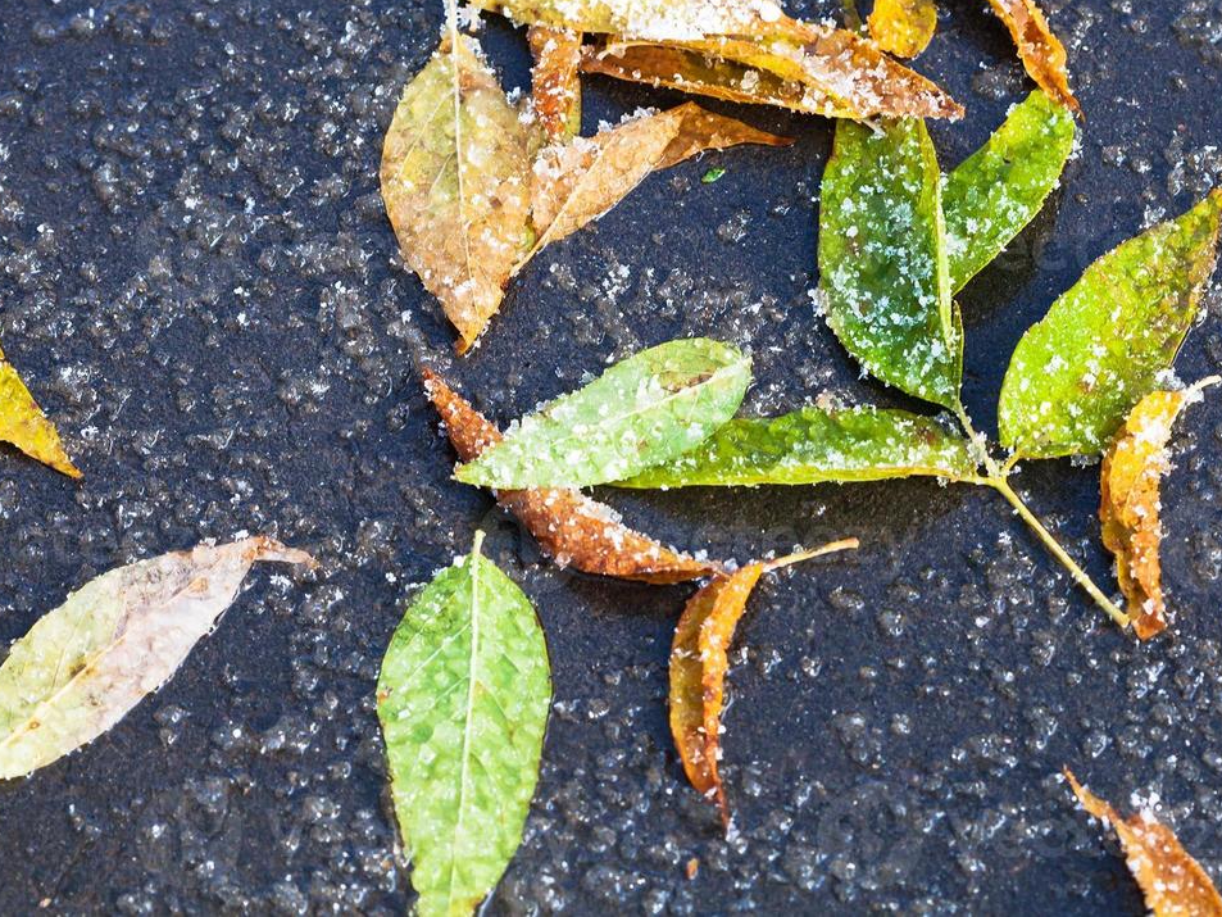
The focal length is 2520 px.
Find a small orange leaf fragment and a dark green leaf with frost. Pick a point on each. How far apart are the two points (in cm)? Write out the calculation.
Small orange leaf fragment: pixel (566, 508), depth ≈ 38.4 cm
Dark green leaf with frost: pixel (818, 452), depth ≈ 38.4 cm
Difference in the image plane ≈ 3.9 cm
Depth difference = 38.4 − 38.4 = 0.0 cm
Distance = √(difference in the image plane² + depth difference²) = √(3.9² + 0.0²) = 3.9 cm
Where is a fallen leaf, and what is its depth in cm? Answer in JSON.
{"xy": [96, 661], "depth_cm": 37.6}
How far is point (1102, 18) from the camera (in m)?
0.430
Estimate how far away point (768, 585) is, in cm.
38.5
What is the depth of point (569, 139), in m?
0.416
